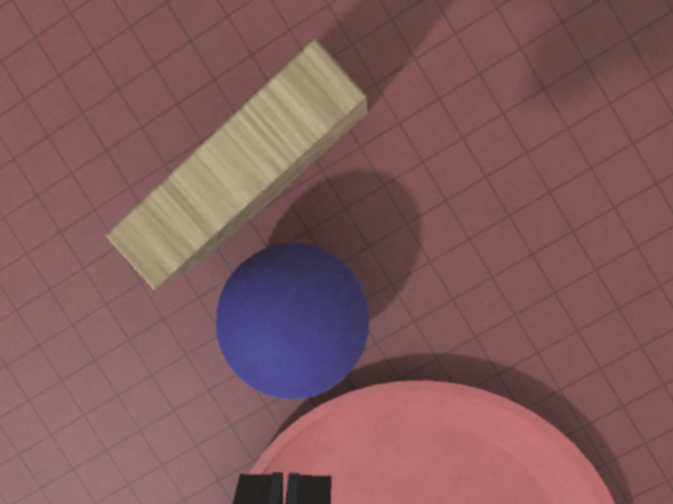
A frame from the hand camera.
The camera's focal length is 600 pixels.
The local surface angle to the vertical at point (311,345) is 68°.
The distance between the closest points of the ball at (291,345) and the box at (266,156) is 11mm.
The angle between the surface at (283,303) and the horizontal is 23°.
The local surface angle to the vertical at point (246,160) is 90°.
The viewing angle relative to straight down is 9°.
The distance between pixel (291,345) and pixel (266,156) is 62mm.
